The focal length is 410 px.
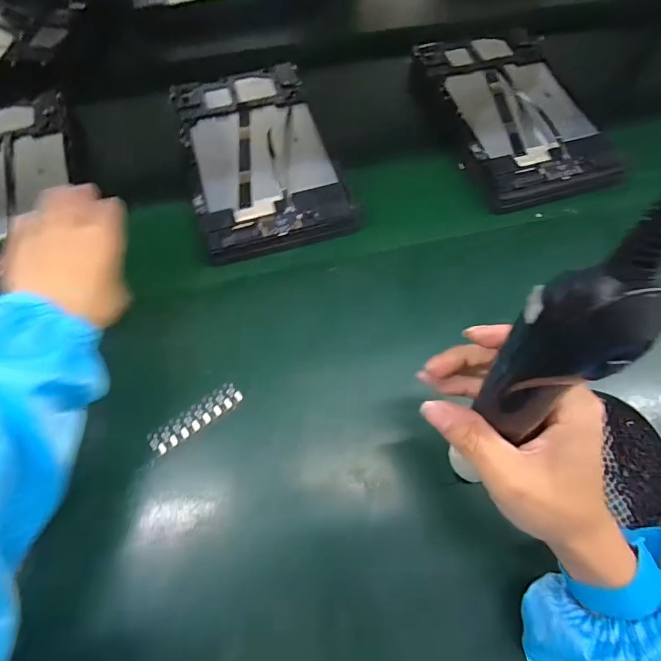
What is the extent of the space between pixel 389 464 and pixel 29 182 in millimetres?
468

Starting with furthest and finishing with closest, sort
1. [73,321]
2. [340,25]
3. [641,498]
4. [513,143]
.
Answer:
[340,25] → [513,143] → [641,498] → [73,321]

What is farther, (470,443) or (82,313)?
(82,313)

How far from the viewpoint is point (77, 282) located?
11.20 inches

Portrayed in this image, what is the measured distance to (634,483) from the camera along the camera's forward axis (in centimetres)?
31.0

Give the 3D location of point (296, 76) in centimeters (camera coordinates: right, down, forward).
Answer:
(-4.0, -29.9, 48.8)

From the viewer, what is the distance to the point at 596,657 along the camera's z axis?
0.700ft

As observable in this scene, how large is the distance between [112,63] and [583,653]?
2.418ft

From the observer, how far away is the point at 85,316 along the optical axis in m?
0.281

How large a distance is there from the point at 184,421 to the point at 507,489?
245 mm

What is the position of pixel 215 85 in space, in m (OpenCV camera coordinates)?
(-0.133, -0.284, 0.480)

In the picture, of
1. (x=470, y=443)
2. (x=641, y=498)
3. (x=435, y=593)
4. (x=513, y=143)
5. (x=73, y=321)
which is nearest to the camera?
(x=470, y=443)

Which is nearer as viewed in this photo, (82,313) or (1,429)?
(1,429)

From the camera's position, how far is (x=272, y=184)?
1.364 ft

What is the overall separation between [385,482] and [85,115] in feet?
1.869

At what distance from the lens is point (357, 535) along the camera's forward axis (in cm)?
43.9

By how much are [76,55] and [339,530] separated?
651 millimetres

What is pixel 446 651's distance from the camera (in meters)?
0.381

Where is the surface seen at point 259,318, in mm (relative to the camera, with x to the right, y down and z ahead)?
(-72, -13, 419)

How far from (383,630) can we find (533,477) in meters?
0.306

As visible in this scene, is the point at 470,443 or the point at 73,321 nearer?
the point at 470,443

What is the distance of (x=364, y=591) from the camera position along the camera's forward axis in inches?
16.72

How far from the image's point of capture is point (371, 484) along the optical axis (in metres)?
0.434
